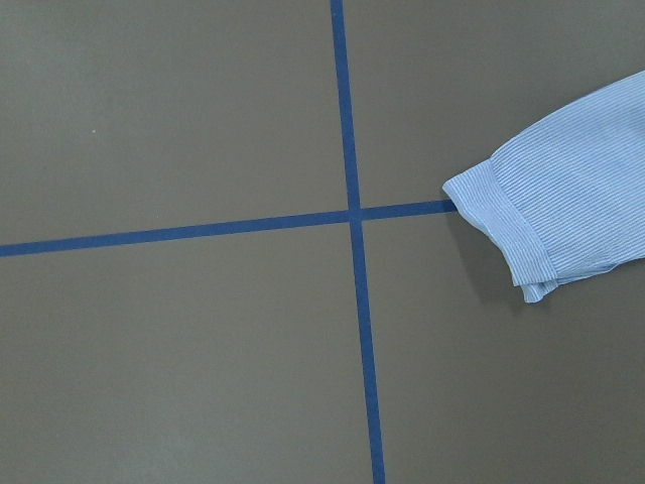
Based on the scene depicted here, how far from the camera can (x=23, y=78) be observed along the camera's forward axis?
16.35 inches

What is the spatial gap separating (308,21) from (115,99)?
0.180 metres

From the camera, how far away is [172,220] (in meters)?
0.402

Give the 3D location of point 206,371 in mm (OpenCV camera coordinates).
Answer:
(-100, 108, 400)

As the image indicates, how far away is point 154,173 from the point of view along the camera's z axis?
404 mm

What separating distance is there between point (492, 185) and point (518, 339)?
0.125 metres

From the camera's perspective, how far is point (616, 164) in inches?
14.40

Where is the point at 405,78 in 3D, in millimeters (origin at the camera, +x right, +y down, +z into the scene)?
(68, -137, 385)

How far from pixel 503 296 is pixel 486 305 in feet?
0.049

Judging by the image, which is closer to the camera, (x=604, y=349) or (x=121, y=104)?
(x=604, y=349)

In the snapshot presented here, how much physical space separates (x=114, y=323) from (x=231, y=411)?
0.418 ft

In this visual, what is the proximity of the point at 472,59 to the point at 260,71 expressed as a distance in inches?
6.86

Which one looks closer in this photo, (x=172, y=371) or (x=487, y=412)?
(x=487, y=412)

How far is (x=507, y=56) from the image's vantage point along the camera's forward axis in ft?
1.237

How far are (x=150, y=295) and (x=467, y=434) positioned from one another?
0.288m

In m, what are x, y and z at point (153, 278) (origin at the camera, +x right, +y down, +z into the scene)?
(-0.146, 0.029, 0.404)

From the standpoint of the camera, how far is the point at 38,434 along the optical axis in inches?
16.29

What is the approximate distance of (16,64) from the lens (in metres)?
0.416

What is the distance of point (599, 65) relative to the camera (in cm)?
37.1

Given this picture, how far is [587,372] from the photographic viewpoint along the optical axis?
371 mm
